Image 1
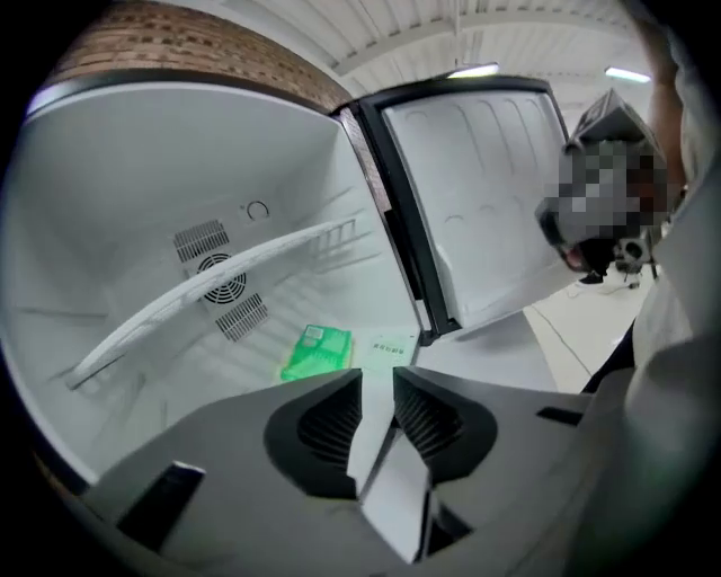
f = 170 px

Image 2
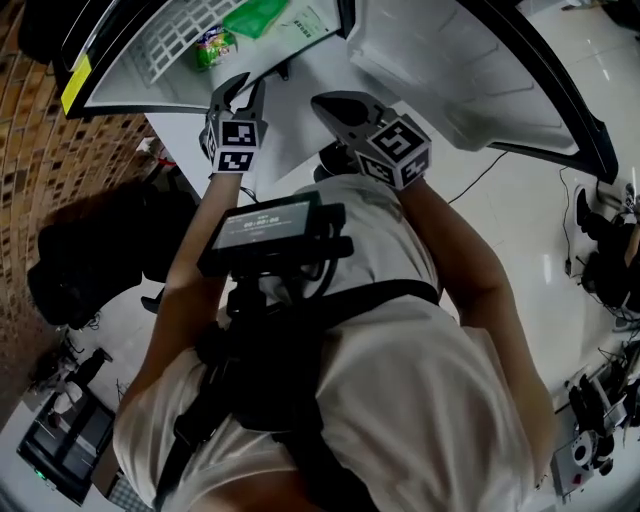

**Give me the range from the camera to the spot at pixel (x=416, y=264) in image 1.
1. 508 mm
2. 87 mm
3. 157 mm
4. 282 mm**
4.

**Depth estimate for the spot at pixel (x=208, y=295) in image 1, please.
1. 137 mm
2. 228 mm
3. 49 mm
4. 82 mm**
2.

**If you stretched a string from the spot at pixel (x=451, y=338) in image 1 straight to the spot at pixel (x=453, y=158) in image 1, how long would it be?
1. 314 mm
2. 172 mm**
1.

